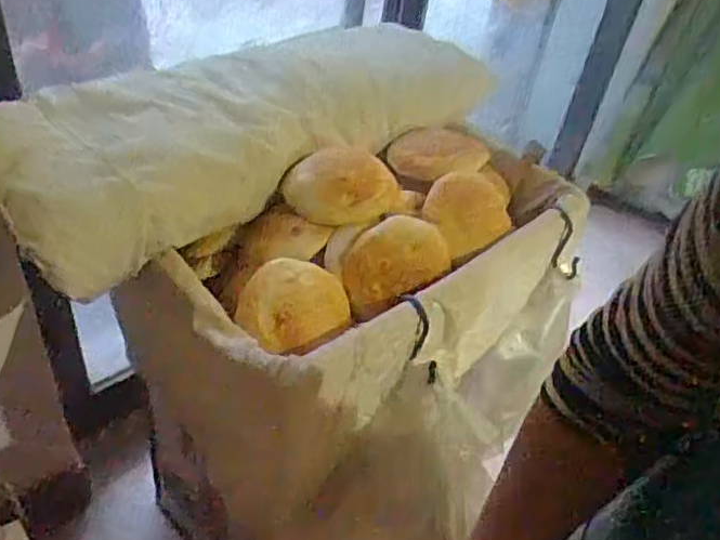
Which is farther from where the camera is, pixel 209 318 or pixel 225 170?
pixel 225 170

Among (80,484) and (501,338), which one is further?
(80,484)

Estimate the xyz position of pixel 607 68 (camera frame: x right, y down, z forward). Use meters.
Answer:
(0.903, -0.736, 2.446)

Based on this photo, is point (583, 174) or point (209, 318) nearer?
point (209, 318)

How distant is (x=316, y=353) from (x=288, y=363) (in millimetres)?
31

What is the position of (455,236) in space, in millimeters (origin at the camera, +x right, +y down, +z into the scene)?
(118, -42, 822)

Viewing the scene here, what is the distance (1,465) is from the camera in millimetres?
1064

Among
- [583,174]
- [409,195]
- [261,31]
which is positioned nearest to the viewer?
[409,195]

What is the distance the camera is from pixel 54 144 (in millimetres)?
688

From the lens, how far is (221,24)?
3.469 ft

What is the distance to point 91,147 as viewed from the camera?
70.5cm

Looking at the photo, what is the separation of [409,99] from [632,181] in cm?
106.5

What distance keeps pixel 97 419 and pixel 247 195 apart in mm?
713

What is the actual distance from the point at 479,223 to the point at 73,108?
1.680ft

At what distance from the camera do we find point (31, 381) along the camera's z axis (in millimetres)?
1021

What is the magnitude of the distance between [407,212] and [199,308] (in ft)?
0.983

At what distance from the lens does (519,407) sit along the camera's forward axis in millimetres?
987

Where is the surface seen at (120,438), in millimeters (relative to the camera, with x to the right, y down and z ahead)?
(-482, 341, 1288)

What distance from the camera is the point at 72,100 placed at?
29.07 inches

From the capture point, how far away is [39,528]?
3.735ft

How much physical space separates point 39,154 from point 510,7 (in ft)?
7.371

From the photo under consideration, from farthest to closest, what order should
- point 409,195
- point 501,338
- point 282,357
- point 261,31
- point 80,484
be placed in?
point 80,484
point 261,31
point 501,338
point 409,195
point 282,357

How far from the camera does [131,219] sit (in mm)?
694
